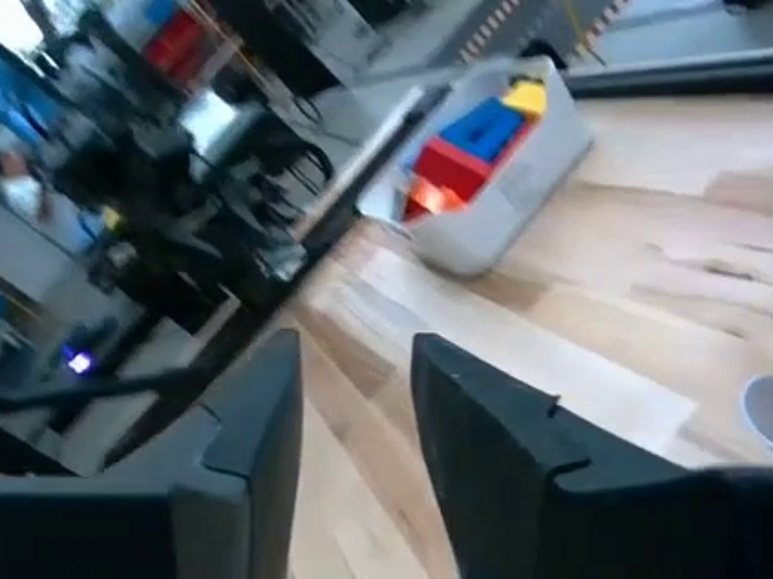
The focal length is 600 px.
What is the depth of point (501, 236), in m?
0.518
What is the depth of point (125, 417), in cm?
90.4
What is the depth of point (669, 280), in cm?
37.5
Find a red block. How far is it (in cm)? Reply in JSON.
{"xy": [446, 167], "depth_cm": 53.1}
